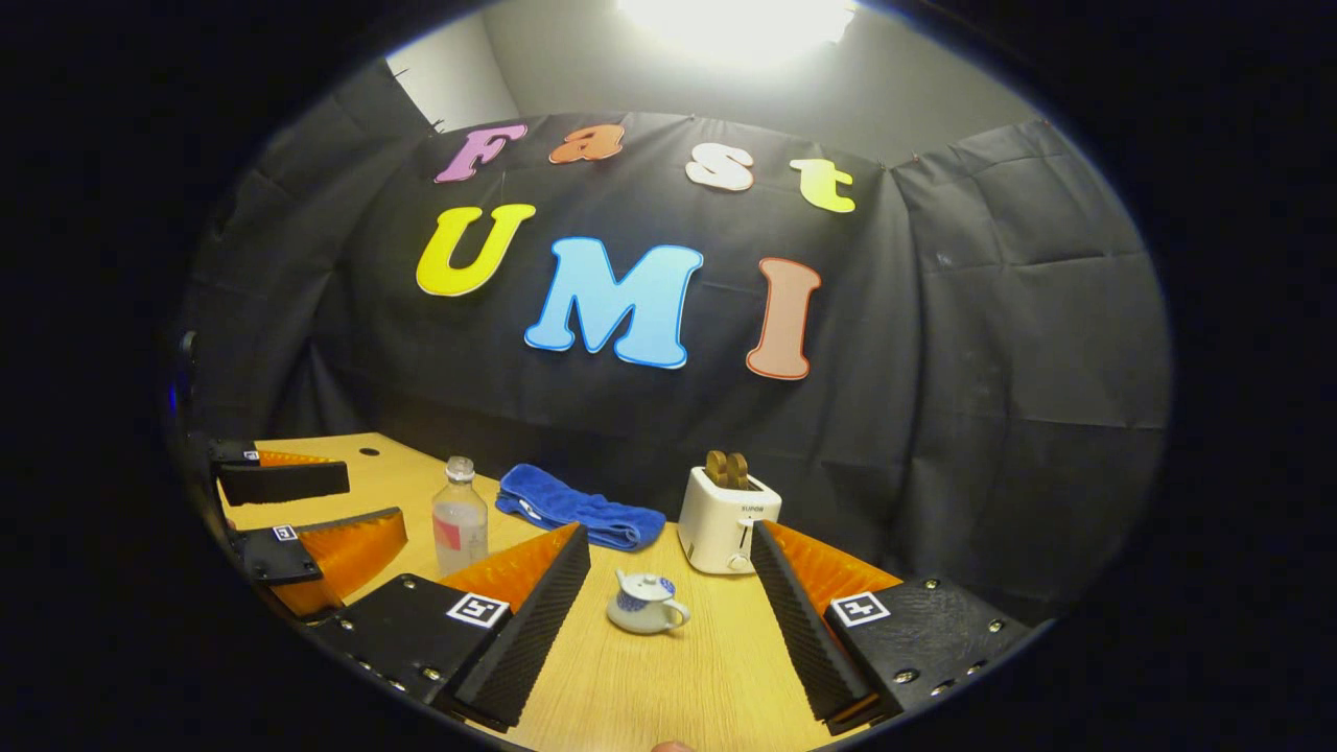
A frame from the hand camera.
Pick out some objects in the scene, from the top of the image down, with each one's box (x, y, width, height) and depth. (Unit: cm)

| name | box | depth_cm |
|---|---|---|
| orange letter a | [549, 124, 76, 40] | 70.4 |
| yellow letter U | [416, 204, 120, 93] | 62.6 |
| blue letter M | [524, 237, 179, 132] | 68.2 |
| brown letter I | [746, 258, 75, 122] | 70.6 |
| clear plastic bottle | [432, 456, 56, 121] | 26.0 |
| blue towel | [496, 464, 169, 86] | 60.8 |
| white toaster | [678, 467, 103, 106] | 46.0 |
| white blue teapot | [607, 570, 83, 64] | 29.9 |

